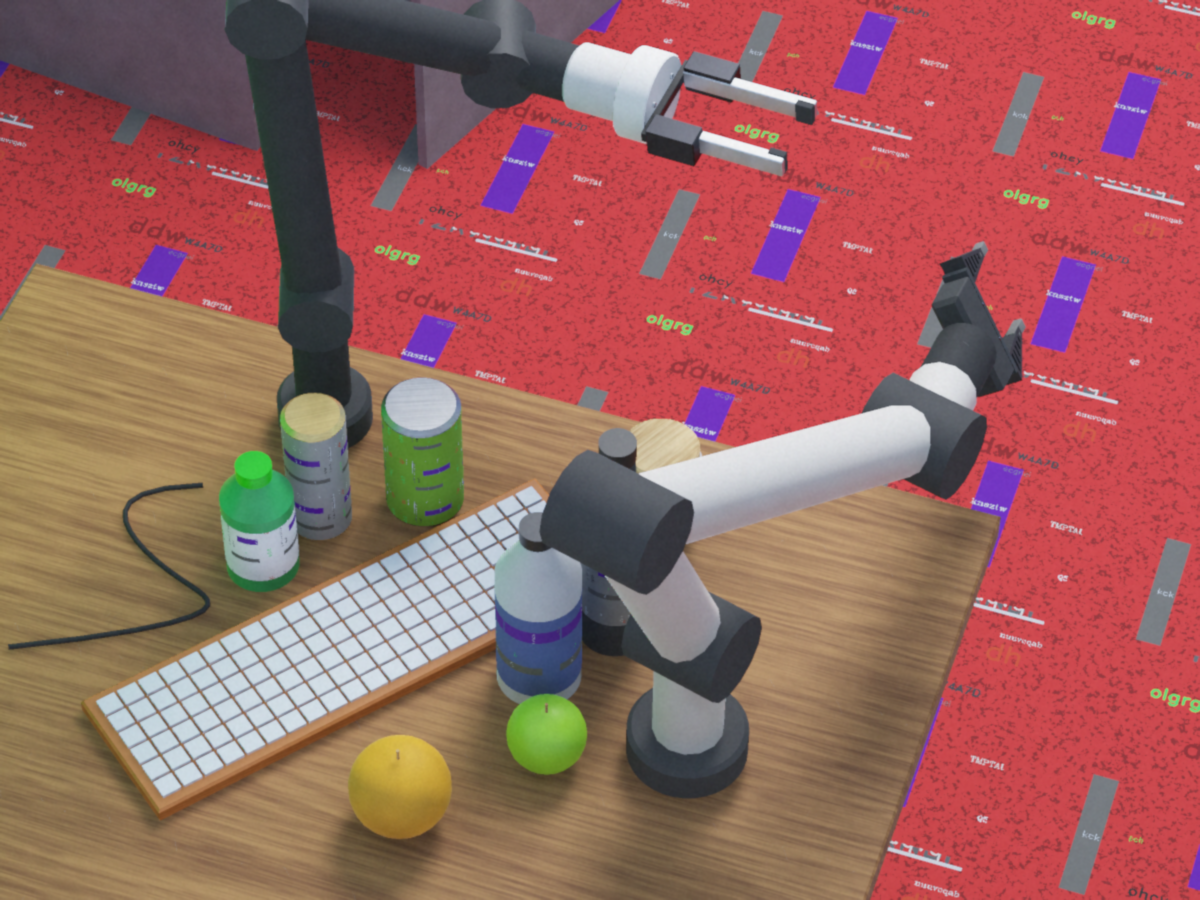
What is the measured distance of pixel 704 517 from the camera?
98.37 inches

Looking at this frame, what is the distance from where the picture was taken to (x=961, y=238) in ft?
14.304

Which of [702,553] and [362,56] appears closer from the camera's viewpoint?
[702,553]

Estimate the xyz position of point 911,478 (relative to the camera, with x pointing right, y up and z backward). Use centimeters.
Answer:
(24.5, -2.2, -276.9)

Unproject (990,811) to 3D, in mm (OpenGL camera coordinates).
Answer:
(420, -389, -3791)

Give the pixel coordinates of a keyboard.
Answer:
(312,660)

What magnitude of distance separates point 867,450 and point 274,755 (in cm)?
53.6

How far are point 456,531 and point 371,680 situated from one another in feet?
0.556

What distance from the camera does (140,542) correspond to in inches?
116.08

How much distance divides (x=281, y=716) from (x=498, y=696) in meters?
0.176

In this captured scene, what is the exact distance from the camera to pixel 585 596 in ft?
9.315

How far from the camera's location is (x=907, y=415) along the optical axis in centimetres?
274.0

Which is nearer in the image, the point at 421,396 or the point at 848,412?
the point at 421,396

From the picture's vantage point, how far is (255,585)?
291.4 centimetres

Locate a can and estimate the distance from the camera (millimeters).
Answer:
(317, 465), 2879 millimeters

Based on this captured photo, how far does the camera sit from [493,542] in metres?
2.935

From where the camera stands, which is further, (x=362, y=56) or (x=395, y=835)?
(x=362, y=56)

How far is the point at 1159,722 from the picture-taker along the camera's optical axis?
3871mm

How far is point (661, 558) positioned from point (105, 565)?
66.9 centimetres
